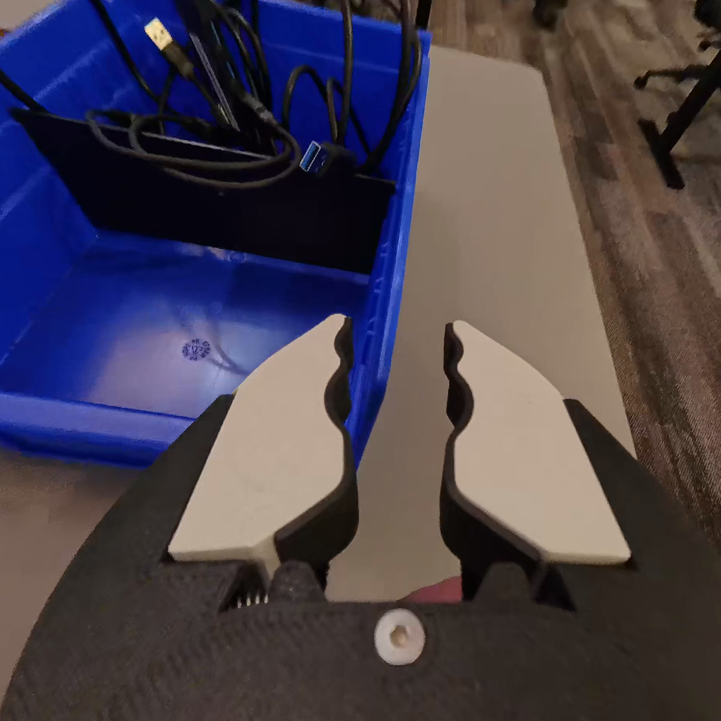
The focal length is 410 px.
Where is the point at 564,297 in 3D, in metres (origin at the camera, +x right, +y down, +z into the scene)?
(0.155, -0.047, 0.292)

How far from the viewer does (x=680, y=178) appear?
173.2 cm

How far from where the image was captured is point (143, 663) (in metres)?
0.052

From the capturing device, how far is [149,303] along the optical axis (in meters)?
0.265

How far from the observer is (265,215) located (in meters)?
0.251

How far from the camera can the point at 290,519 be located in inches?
2.75

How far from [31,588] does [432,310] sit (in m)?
0.244

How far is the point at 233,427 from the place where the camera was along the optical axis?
8.9cm

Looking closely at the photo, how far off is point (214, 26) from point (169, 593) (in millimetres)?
272

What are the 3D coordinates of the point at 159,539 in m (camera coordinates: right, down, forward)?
(-0.030, 0.028, 0.069)

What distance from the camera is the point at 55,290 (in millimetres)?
265

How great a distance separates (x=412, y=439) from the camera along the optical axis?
231 millimetres

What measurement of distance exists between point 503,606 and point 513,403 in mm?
46

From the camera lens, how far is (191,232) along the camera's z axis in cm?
27.5

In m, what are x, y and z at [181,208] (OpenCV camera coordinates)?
(-0.104, -0.092, 0.258)

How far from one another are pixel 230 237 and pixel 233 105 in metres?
0.081
